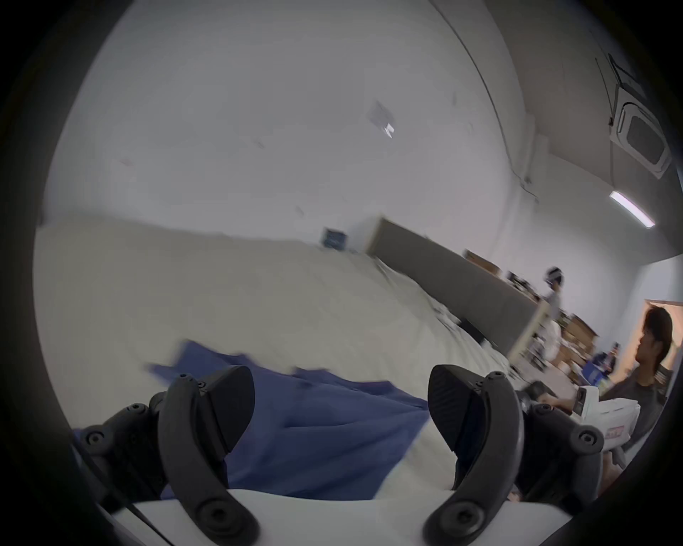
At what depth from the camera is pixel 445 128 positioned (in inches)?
56.20

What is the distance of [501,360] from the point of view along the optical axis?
2.249 ft

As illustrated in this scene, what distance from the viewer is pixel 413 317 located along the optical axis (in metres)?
0.786

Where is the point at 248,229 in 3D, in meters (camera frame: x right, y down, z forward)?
(-0.500, -0.240, 0.996)

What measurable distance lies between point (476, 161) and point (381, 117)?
1796 mm

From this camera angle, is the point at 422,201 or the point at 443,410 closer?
the point at 443,410

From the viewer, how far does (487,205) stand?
9.222ft

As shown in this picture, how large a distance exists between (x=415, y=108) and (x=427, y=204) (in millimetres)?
930

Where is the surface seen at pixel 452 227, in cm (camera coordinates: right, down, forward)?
(143.9, -60.3, 233.3)

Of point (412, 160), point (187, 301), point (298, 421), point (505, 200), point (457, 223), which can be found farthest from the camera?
point (505, 200)

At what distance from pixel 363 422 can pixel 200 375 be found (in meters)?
0.277

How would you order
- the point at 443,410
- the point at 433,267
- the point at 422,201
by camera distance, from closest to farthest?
the point at 443,410 → the point at 433,267 → the point at 422,201

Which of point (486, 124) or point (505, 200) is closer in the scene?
point (486, 124)

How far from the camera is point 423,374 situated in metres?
0.492

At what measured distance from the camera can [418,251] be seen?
1157 mm

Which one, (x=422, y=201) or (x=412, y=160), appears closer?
(x=412, y=160)

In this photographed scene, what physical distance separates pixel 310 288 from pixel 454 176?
6.938 ft

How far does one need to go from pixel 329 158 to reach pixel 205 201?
72.1 cm

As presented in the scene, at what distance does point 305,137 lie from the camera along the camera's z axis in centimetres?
91.5

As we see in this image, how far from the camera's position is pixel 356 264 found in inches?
45.22

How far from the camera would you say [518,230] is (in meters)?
3.730

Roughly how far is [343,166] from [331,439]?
1.281m

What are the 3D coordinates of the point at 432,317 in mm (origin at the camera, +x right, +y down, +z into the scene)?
(416, 202, 854)
